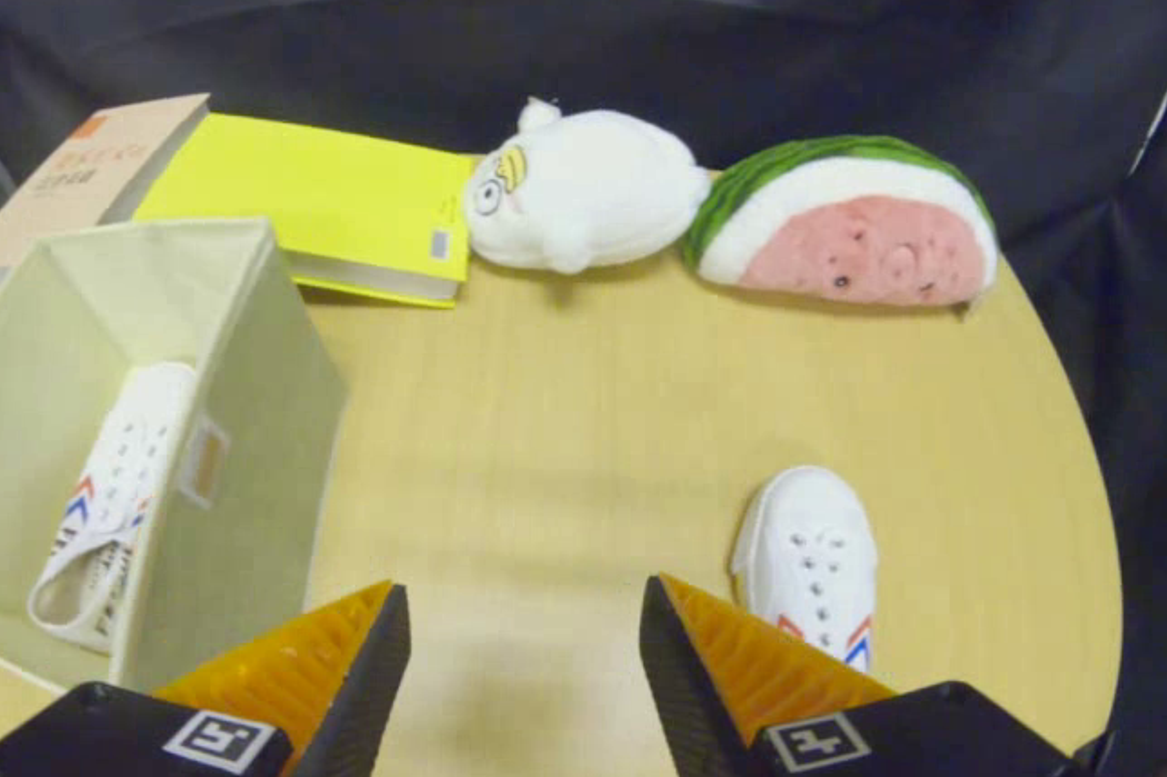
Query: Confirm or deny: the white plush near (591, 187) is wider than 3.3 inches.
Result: Yes.
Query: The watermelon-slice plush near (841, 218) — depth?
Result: 15.1 inches.
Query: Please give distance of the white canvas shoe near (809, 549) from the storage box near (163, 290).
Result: 17.2 inches.
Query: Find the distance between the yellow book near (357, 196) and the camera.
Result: 17.4 inches.
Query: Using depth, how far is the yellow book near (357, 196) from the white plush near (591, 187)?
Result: 7.4 inches.
